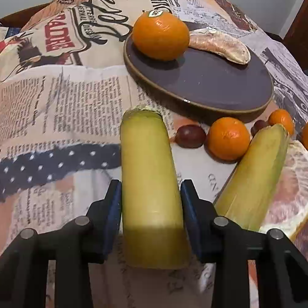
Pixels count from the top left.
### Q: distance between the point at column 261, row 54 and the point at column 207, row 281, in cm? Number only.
34.3

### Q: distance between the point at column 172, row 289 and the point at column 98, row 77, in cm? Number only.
19.4

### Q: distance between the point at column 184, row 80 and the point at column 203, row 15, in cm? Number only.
28.2

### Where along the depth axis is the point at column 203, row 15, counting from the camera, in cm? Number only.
33.7

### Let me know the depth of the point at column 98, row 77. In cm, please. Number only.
17.7

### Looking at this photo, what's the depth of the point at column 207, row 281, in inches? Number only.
4.0

